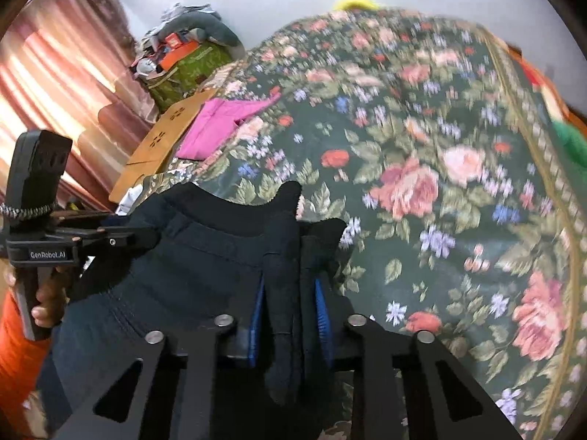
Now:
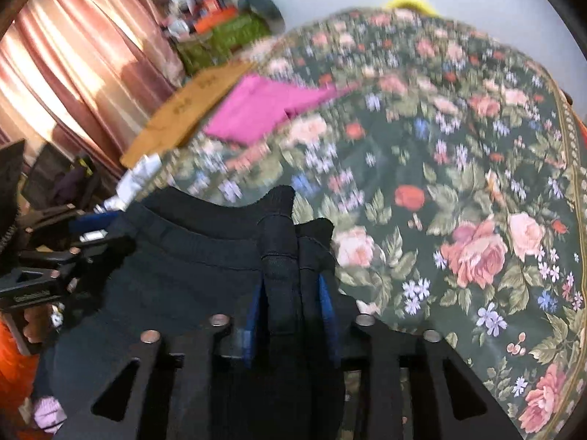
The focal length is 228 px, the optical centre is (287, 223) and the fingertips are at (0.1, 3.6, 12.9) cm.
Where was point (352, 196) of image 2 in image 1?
[285, 169]
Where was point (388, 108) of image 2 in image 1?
[311, 95]
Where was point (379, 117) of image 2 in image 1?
[305, 105]
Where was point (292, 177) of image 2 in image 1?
[238, 168]
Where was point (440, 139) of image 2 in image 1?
[359, 107]
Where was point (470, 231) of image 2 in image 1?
[398, 171]
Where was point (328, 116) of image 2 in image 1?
[264, 115]
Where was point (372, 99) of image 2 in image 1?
[299, 93]
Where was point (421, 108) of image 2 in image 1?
[341, 88]
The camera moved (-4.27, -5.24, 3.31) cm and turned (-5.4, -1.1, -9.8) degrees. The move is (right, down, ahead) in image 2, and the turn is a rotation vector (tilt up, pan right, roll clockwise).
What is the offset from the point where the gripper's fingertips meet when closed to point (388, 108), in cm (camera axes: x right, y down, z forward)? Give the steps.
Match in image 1: (311, 95)
Lens distortion: too large to triangulate
Estimated depth ≈ 20.4 cm
Right of the camera ≈ 10.9 cm
Down from the camera ≈ -12.3 cm
From the fingertips = (right, down, depth) - fingertips = (10.9, -12.3, 20.4) - (0.1, 3.6, 12.9) = (10.8, -15.9, 7.5) cm
Between the fingers? no
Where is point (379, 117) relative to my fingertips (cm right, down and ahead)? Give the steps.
Match in image 1: (305, 105)
Lens distortion: too large to triangulate
Estimated depth ≈ 20.4 cm
Right of the camera ≈ 9.6 cm
Down from the camera ≈ -10.9 cm
From the fingertips = (right, down, depth) - fingertips = (9.6, -10.9, 20.4) - (0.1, 3.6, 12.9) = (9.5, -14.5, 7.5) cm
Between the fingers? no
